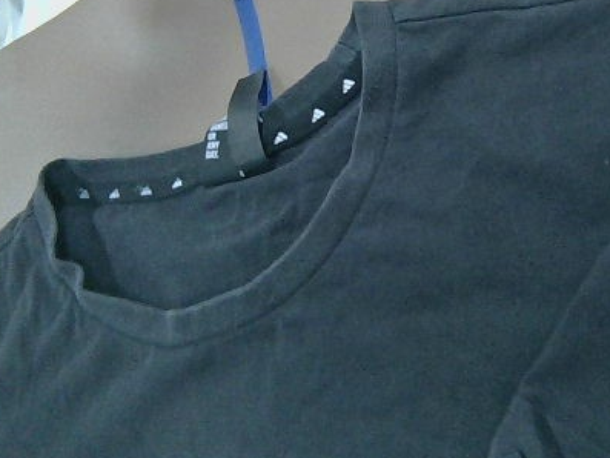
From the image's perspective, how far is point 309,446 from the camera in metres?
0.276

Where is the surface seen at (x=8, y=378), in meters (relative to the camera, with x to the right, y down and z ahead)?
(-0.144, 0.073, 0.366)

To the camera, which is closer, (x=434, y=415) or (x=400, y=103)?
(x=434, y=415)

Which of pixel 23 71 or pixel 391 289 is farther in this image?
pixel 23 71

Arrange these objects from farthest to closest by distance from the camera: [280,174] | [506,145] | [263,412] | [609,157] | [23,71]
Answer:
[23,71], [280,174], [263,412], [506,145], [609,157]

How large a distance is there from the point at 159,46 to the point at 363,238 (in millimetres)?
171

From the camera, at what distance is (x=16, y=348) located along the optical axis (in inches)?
14.50

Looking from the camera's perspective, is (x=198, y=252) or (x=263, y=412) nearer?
(x=263, y=412)

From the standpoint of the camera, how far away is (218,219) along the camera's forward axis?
327mm

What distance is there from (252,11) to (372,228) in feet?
0.454

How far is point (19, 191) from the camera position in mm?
405

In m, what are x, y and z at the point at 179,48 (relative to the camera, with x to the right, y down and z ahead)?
(-0.065, -0.094, 0.372)

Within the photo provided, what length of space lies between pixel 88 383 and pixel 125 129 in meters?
0.128

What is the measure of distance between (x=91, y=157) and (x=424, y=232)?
0.197 meters

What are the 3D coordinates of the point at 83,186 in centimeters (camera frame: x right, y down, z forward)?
(-11.2, -2.2, 37.4)

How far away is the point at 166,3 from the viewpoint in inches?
15.09

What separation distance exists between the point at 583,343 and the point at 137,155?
23.6cm

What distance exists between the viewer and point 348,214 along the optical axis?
0.946ft

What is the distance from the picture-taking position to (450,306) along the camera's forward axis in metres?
0.260

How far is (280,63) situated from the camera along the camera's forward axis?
33.6 centimetres

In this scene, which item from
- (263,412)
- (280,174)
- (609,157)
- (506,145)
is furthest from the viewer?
(280,174)

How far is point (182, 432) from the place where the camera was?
306mm

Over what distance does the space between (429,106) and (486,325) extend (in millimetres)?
92
